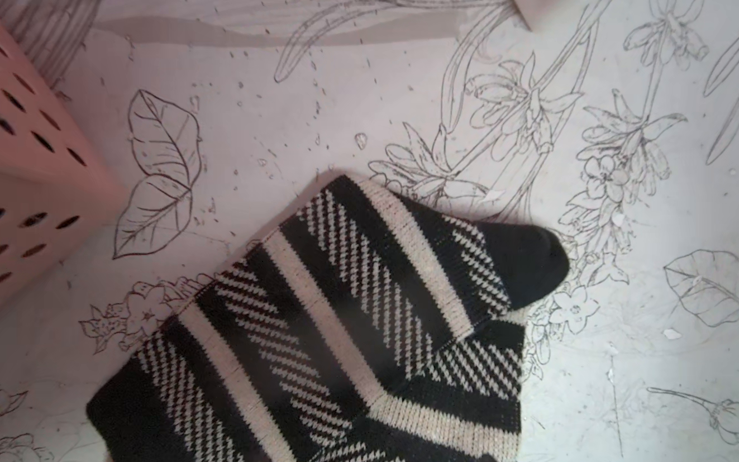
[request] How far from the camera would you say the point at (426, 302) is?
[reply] The camera is 14.5 centimeters from the point at (426, 302).
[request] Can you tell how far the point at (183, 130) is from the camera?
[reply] That's 16.2 centimeters.
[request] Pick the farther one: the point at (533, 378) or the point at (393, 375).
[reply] That would be the point at (533, 378).
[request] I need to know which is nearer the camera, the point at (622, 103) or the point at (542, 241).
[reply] The point at (542, 241) sits closer.
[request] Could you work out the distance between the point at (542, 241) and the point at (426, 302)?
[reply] ~5.3 centimeters
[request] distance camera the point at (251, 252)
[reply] It's roughly 15.3 centimeters from the lens.
